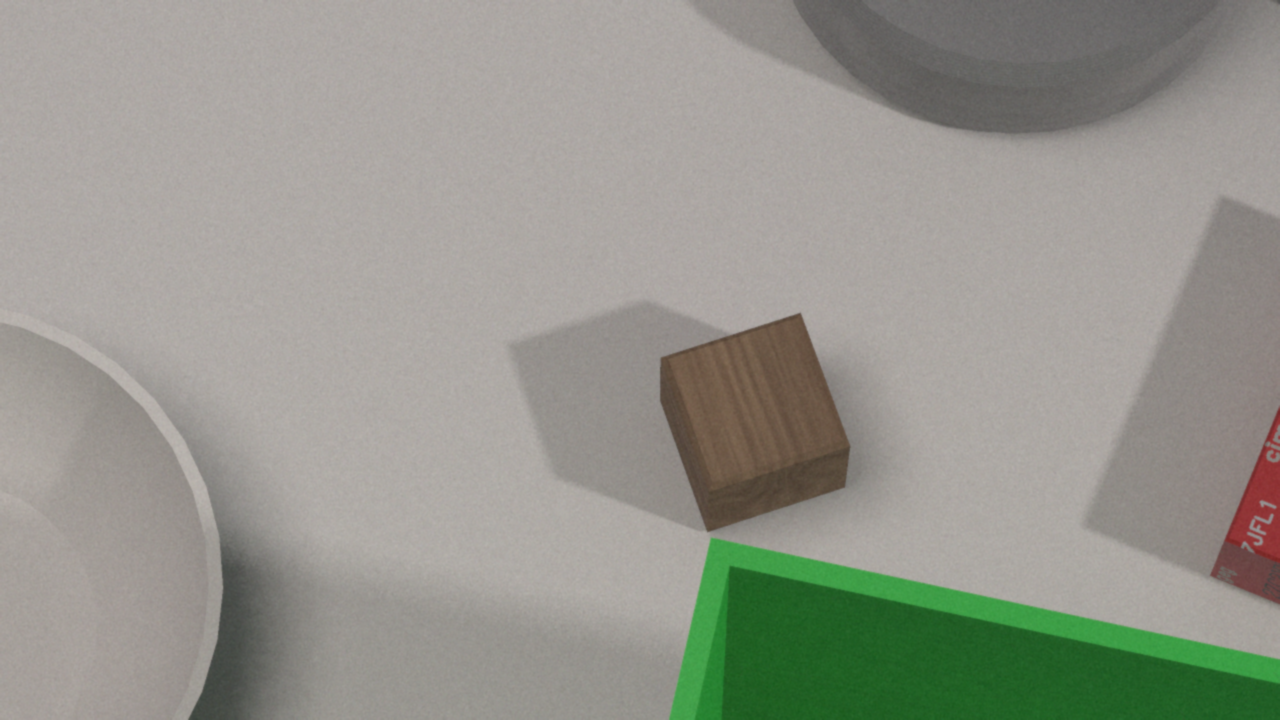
How far does the cube located at 754,422 lie from the point of view of this shot?
a: 97 centimeters
b: 51 centimeters
c: 26 centimeters
d: 14 centimeters
-> a
Work out how far pixel 681,516 is from the cube located at 754,422.
a: 2 centimeters
b: 4 centimeters
-> b
Looking at this photo, what's the depth of pixel 39,519?
a: 99 centimeters
b: 201 centimeters
-> a
Please tell me the depth of pixel 1144,57 as seen from the camera.
a: 100 centimeters
b: 25 centimeters
c: 197 centimeters
d: 50 centimeters
-> a
Checking: how far is pixel 39,519 from pixel 1102,300?
a: 12 centimeters
b: 24 centimeters
-> b
Checking: how far is pixel 695,432 from my camera right now?
a: 209 centimeters
b: 45 centimeters
c: 21 centimeters
d: 97 centimeters
-> d
Distance of pixel 155,48 from the lens?
a: 64 centimeters
b: 103 centimeters
c: 167 centimeters
-> b
